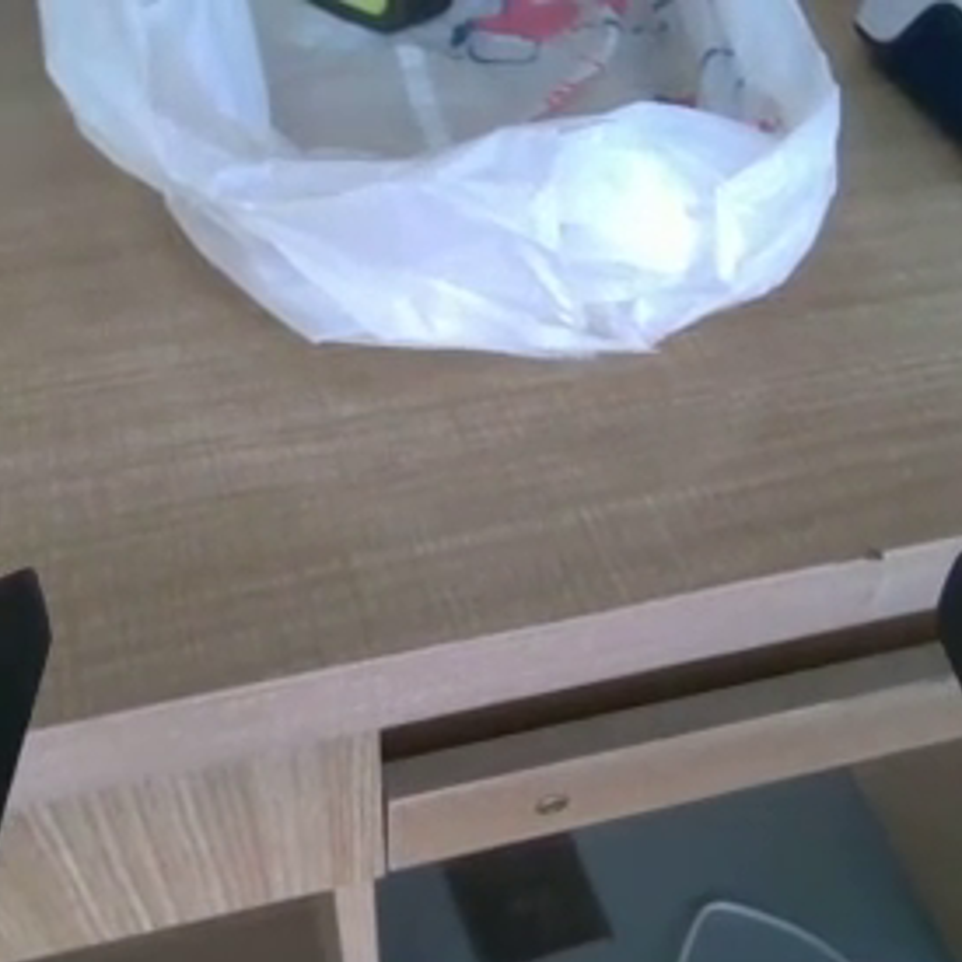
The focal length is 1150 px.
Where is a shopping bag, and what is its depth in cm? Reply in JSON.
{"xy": [453, 176], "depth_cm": 26.0}
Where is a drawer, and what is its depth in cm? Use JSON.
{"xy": [662, 788], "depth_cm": 37.4}
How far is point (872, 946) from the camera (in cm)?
97.1
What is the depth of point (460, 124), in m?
0.388
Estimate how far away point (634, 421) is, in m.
0.305
